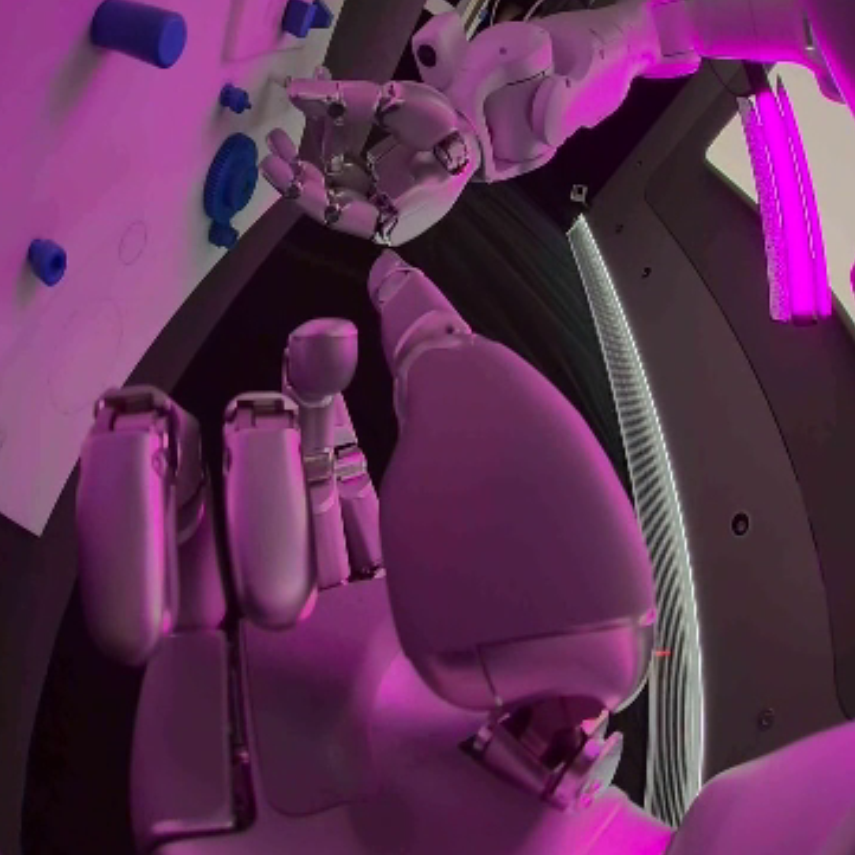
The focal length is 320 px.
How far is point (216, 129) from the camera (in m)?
0.173
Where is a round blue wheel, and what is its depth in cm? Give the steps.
Pixel: (228, 183)
Opposite edges: (213, 218), (252, 139)
Apparent span = √((252 - 213)² + (218 - 139)²) = 88 px
True span ≈ 6.0 cm
Distance = focal length × true span / apparent span = 320 × 6.0 / 88 = 21.8 cm
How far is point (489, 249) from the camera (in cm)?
149.1
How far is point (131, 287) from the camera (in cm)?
16.2
